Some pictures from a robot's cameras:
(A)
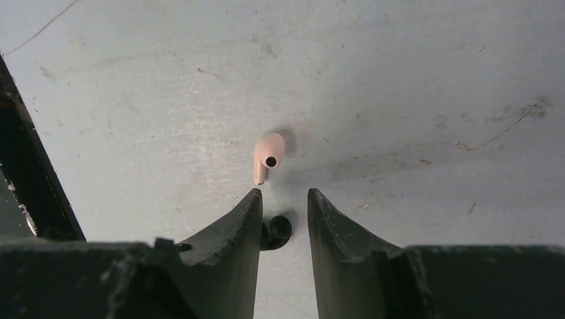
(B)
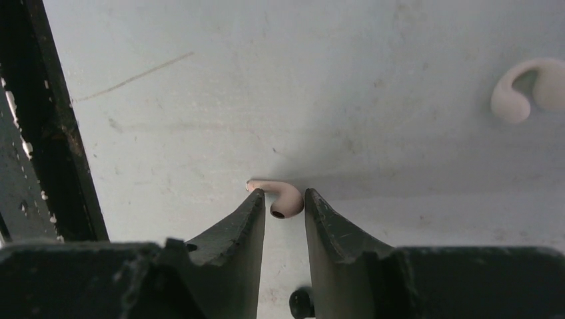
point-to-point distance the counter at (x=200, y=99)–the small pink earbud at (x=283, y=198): 0.06 metres
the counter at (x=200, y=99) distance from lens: 0.14 metres
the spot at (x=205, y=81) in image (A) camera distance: 0.15 metres
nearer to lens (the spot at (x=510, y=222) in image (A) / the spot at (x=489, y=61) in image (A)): the spot at (x=489, y=61) in image (A)
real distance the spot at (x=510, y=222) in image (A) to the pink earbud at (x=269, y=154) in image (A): 0.13 metres
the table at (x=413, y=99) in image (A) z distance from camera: 0.14 metres
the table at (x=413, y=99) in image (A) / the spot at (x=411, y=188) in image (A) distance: 0.05 metres
